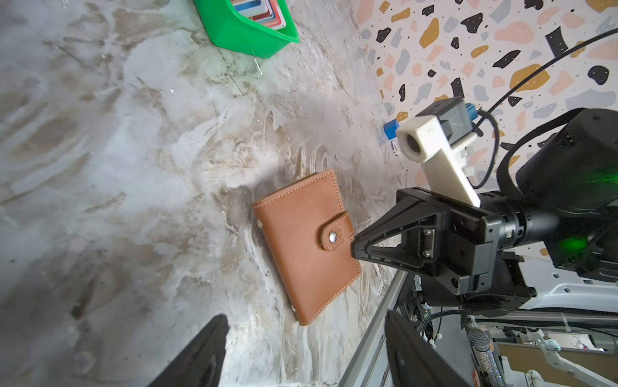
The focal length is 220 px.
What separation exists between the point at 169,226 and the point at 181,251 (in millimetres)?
16

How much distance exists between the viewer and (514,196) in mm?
205

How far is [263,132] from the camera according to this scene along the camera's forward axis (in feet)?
0.698

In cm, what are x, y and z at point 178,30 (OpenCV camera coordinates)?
(-9.9, -12.6, 17.0)

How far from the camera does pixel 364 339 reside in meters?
0.256

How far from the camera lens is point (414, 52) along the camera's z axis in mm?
616

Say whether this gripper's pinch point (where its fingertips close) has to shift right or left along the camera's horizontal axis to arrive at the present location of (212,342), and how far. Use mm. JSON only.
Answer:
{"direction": "left", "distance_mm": 34}

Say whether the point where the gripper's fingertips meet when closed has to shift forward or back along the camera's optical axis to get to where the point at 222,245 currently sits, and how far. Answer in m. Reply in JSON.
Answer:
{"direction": "forward", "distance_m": 0.058}

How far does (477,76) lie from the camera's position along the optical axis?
557 millimetres

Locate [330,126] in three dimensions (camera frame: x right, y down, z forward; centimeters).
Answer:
(3.7, -10.4, 32.6)

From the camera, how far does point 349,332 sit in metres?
0.236

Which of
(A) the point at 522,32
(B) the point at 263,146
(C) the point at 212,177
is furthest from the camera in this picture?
(A) the point at 522,32

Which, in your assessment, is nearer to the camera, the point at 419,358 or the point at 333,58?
the point at 419,358

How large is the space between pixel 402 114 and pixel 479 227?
23.14 inches

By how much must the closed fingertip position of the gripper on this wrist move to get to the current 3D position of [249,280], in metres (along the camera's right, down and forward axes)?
(-0.042, 0.005, 0.067)

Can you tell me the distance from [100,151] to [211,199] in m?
0.062

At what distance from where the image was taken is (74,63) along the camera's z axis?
0.382 feet

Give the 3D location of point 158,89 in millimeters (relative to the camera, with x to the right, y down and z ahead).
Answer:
(-99, -70, 147)

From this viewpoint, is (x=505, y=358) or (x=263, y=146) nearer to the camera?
(x=263, y=146)

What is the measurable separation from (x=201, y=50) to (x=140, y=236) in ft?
0.492

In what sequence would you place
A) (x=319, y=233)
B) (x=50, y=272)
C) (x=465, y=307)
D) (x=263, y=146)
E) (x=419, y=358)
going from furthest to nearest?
1. (x=465, y=307)
2. (x=263, y=146)
3. (x=319, y=233)
4. (x=50, y=272)
5. (x=419, y=358)

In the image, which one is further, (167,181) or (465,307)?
(465,307)

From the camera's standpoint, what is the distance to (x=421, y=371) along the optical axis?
6.5 centimetres

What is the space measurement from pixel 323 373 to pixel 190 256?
15.2 centimetres

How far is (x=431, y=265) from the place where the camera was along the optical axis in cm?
20.2

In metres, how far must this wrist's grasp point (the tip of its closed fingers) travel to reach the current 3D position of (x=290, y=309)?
0.097

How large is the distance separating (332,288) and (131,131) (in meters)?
0.181
